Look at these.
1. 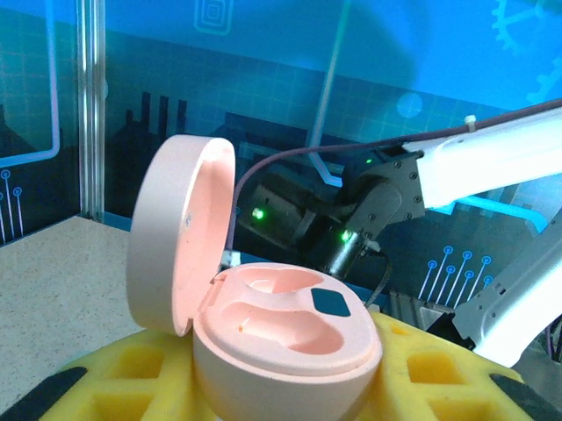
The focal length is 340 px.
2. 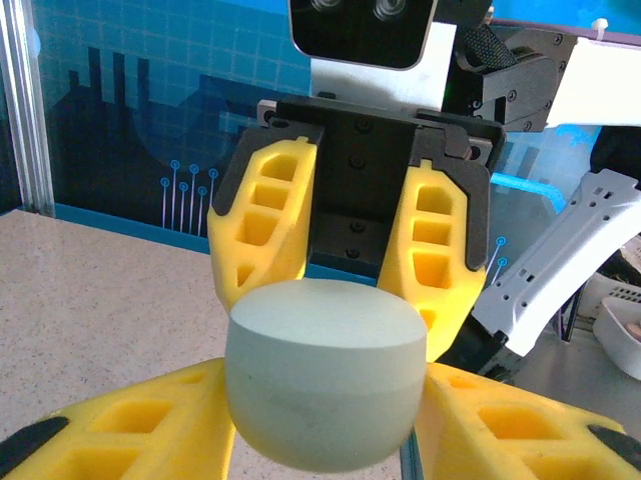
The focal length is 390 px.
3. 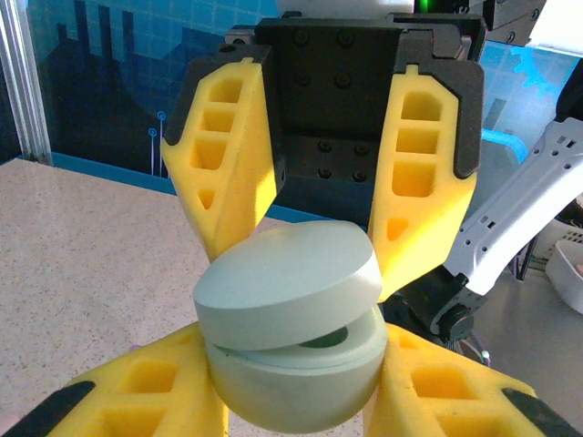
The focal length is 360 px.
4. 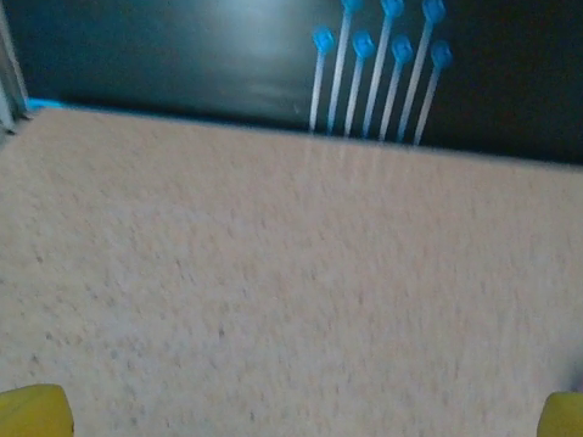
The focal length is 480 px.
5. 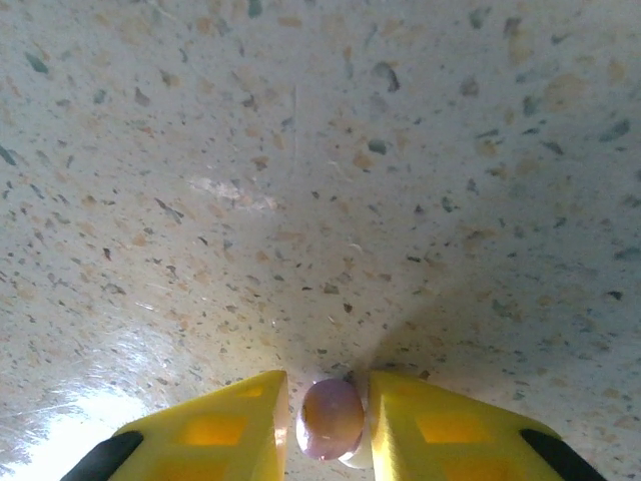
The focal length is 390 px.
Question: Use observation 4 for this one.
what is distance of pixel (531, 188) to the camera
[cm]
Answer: Depth: 44.3 centimeters.

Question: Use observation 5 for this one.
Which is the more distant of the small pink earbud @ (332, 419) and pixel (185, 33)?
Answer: My answer is the small pink earbud @ (332, 419).

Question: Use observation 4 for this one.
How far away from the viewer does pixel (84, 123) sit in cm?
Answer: Approximately 45.9 centimeters.

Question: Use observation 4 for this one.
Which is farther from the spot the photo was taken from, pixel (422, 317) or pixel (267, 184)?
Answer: It would be pixel (267, 184).

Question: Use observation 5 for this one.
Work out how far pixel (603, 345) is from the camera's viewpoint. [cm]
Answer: Around 7.0 centimeters.

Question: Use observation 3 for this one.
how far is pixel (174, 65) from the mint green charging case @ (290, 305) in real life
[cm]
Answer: About 68.3 centimeters apart.

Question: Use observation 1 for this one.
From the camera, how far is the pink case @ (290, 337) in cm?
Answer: I'd estimate 6.9 centimeters.

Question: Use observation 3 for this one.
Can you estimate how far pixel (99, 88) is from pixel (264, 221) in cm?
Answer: About 41.2 centimeters.

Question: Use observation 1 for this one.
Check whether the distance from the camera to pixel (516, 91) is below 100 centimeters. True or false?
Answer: true

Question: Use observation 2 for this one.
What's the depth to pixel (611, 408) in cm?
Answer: Maybe 55.6 centimeters.

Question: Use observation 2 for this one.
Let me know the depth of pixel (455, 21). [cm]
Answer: The camera is 11.3 centimeters from pixel (455, 21).

